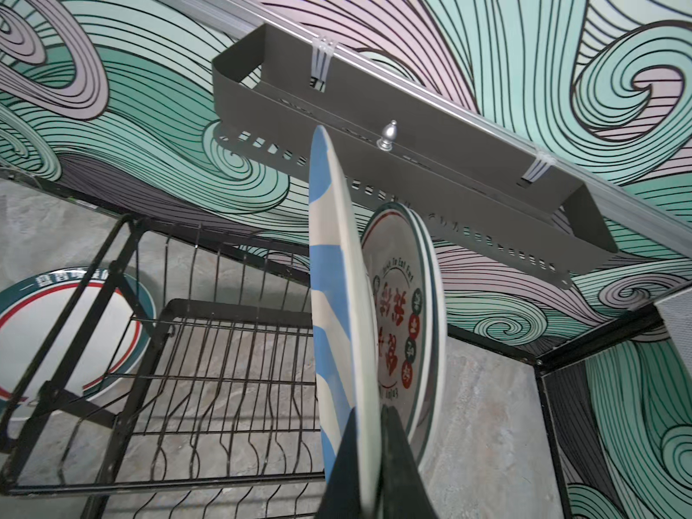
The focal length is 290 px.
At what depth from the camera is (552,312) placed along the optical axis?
1.847 feet

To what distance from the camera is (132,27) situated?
361mm

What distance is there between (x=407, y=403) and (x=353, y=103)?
0.291 metres

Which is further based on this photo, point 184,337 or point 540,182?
point 184,337

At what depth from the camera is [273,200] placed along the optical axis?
1.678 feet

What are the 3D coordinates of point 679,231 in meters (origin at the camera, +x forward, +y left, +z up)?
(0.349, -0.440, 0.035)

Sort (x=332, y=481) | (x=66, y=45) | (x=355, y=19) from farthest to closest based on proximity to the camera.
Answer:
1. (x=66, y=45)
2. (x=355, y=19)
3. (x=332, y=481)

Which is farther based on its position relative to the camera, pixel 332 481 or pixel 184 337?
pixel 184 337

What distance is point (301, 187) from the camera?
1.582 feet

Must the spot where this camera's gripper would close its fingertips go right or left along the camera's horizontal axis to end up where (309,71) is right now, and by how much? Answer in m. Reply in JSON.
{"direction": "left", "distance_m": 0.046}

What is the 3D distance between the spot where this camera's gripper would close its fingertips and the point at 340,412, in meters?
0.030

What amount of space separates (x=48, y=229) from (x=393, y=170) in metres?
0.588

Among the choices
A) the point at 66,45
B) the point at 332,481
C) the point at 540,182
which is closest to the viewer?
the point at 332,481

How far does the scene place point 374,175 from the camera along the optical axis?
0.251 meters

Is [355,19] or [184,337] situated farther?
[184,337]

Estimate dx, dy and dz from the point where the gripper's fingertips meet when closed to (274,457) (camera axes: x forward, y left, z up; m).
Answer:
(0.330, 0.108, -0.212)

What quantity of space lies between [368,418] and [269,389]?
44.2 centimetres

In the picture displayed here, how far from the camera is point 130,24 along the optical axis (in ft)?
1.178

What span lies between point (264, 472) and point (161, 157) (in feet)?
1.544

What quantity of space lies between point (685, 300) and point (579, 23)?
0.394 metres

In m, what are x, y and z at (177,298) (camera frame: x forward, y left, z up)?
(0.468, 0.255, -0.055)

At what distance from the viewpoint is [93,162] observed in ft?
1.735

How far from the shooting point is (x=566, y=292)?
0.515 metres

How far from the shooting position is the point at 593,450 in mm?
524

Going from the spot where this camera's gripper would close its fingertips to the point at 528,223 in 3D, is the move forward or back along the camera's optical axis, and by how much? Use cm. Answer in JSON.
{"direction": "forward", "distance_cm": 15.3}

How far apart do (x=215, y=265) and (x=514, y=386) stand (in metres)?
0.662

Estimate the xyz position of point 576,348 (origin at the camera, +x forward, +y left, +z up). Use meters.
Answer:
(0.599, -0.504, -0.181)
